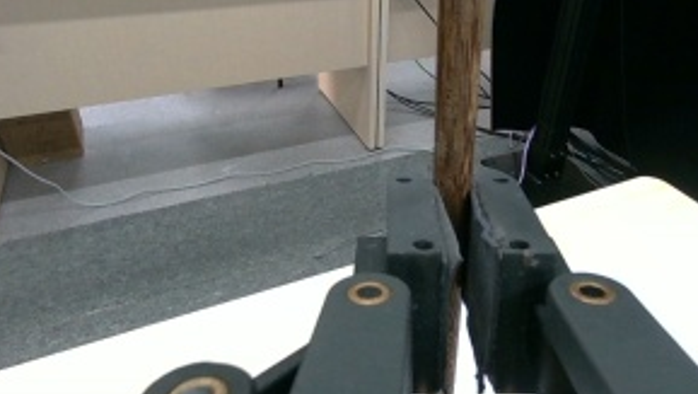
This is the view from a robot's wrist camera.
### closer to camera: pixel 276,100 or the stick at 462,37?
the stick at 462,37

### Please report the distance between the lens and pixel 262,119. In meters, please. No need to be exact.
2.10 meters

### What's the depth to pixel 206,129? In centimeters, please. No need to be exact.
204 centimeters

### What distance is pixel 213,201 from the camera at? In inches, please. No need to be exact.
66 inches

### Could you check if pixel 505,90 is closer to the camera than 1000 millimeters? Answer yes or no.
no

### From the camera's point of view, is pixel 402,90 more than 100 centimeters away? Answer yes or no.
yes

